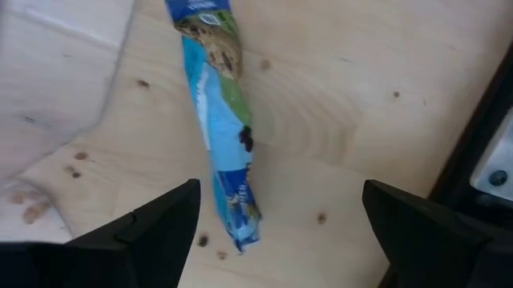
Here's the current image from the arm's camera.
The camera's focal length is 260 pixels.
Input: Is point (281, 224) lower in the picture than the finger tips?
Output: Yes.
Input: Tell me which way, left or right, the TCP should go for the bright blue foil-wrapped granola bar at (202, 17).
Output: It's left for the bright blue foil-wrapped granola bar.
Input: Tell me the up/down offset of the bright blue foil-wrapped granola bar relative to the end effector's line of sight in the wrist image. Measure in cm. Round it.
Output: Moving 7 cm up aligns it.
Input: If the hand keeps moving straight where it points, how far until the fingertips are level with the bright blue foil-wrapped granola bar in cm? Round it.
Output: 3 cm forward.
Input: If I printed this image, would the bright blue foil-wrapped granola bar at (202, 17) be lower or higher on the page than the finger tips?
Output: The bright blue foil-wrapped granola bar at (202, 17) is higher in the image.
